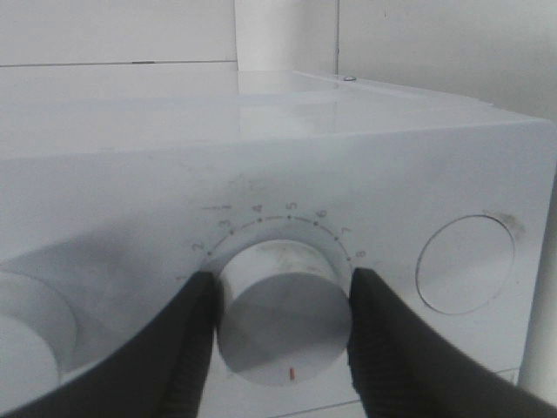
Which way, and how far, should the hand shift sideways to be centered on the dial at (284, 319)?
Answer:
right by 0.1 cm
